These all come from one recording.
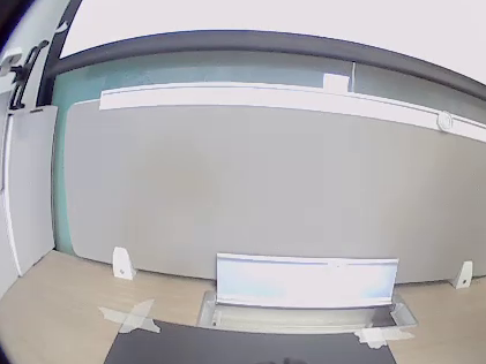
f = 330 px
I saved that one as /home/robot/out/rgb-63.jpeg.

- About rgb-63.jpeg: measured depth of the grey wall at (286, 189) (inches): 19.8
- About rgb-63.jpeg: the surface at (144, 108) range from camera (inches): 19.4
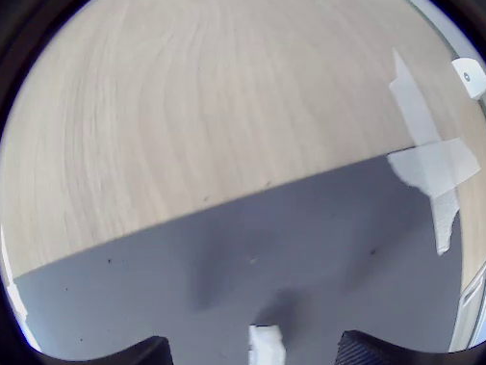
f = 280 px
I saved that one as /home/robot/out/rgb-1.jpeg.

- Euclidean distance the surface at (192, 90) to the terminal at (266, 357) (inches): 4.6
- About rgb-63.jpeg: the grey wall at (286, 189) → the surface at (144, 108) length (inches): 10.6
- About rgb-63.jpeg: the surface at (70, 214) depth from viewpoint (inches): 21.7
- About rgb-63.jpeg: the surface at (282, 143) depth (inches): 19.3
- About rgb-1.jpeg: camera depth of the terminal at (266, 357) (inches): 3.3
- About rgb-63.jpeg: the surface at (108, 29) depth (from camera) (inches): 19.4
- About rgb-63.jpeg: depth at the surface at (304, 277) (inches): 20.3
